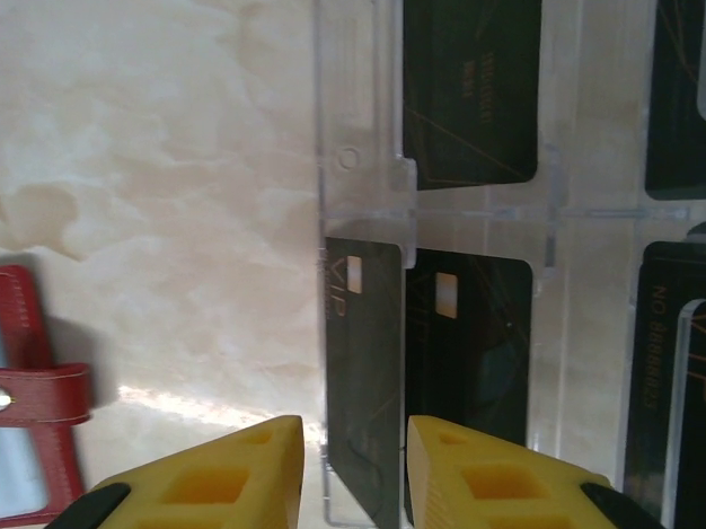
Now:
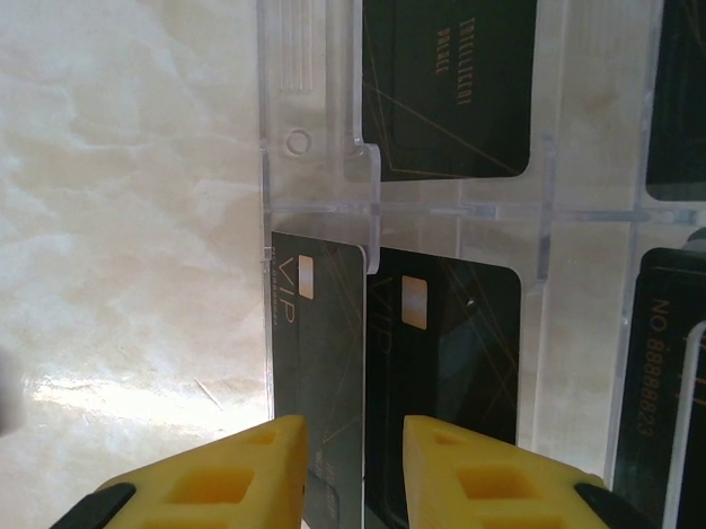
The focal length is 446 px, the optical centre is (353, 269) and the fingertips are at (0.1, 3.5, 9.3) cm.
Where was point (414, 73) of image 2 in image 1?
[445, 98]
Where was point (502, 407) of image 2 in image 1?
[520, 383]
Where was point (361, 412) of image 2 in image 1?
[400, 394]
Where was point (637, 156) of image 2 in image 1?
[637, 162]
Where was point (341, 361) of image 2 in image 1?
[383, 349]
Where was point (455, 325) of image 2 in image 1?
[480, 314]
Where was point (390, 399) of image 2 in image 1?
[427, 380]
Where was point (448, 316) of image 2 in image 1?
[474, 306]
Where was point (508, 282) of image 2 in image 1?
[523, 275]
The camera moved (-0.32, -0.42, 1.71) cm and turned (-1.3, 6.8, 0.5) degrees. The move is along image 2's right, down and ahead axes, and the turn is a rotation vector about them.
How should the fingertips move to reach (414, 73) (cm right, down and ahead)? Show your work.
Same point in image 1: (445, 98)
Lens distortion: small
Corrected for the turn = (445, 98) rotated by (1.3, -6.8, -0.5) degrees = (390, 89)
Disparity in x = 390 - 414 = -24 px
Pixels from centre = 390 - 353 = 37 px
Depth = (focal length * move right - pixels from centre * move ahead) / disparity = (446 * (-0.32) - 37 * 1.71) / (-24) = (-142.72 - 63.27) / (-24) = -205.99 / (-24) = 8.6 cm
Right of the camera = (x - centre x) * depth / focal length = (414 - 353) * 8.6 / 446 = 1.2 cm
Down from the camera = (y - centre y) * depth / focal length = (73 - 269) * 8.6 / 446 = -3.8 cm
From the fingertips = (right, down, depth) - fingertips = (1.2, -3.8, 8.6) - (0.1, 3.5, 9.3) = (1.1, -7.3, -0.7) cm
Is that point where the fingertips would close? no
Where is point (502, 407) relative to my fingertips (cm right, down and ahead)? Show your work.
Same point in image 1: (520, 383)
Lens distortion: small
Corrected for the turn = (520, 383) rotated by (1.3, -6.8, -0.5) degrees = (462, 367)
Disparity in x = 462 - 502 = -40 px
Pixels from centre = 462 - 353 = 109 px
Depth = (focal length * move right - pixels from centre * move ahead) / disparity = (446 * (-0.32) - 109 * 1.71) / (-40) = (-142.72 - 186.39) / (-40) = -329.11 / (-40) = 8.2 cm
Right of the camera = (x - centre x) * depth / focal length = (502 - 353) * 8.2 / 446 = 2.7 cm
Down from the camera = (y - centre y) * depth / focal length = (407 - 269) * 8.2 / 446 = 2.5 cm
From the fingertips = (right, down, depth) - fingertips = (2.7, 2.5, 8.2) - (0.1, 3.5, 9.3) = (2.6, -1.0, -1.1) cm
Is that point where the fingertips would close? maybe
